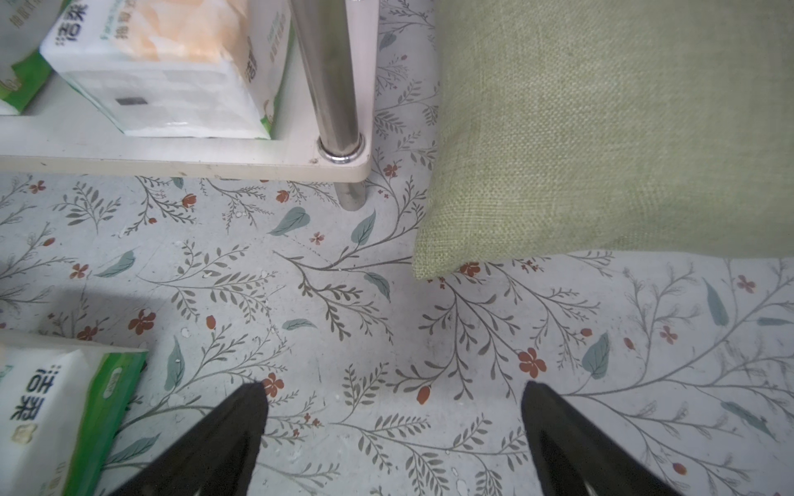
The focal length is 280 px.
Q1. Seen from the camera, would moving leftward make the gripper's sideways miss of the white tissue pack at column 178, row 66 worse?
A1. No

Q2. One statement says the pale green fabric pillow at column 616, row 119 is right of the image centre; another says it is left. Which should be rejected, the second or the first?
A2. The second

Q3. Would the centre of the photo get closer to the pale green fabric pillow at column 616, row 119 if the pale green fabric pillow at column 616, row 119 were nudged slightly leftward?
A3. Yes

